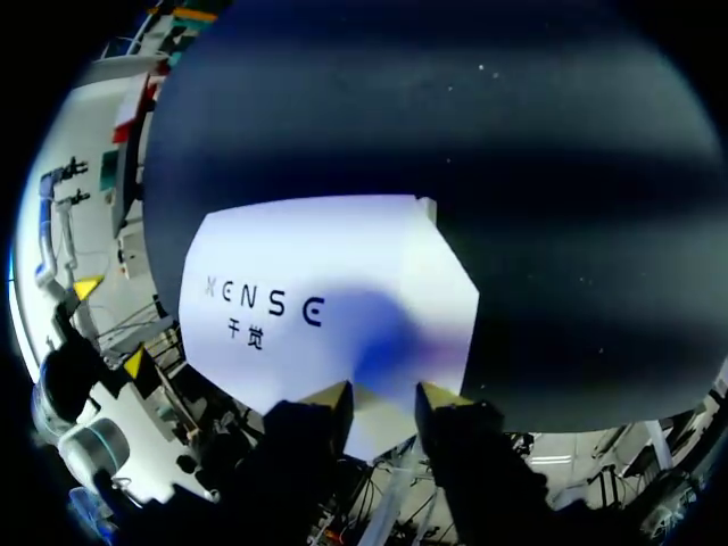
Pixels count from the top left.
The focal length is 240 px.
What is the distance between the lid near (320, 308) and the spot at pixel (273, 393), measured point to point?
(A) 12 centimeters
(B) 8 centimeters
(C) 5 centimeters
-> B
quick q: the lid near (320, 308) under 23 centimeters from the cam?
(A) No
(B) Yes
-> B
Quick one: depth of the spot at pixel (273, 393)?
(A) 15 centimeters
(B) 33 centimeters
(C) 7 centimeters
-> A
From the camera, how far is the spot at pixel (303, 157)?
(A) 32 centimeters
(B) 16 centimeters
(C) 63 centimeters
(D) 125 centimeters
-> B
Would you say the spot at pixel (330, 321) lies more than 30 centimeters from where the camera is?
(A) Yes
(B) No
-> B
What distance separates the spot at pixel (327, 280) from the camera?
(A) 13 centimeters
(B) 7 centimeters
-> A
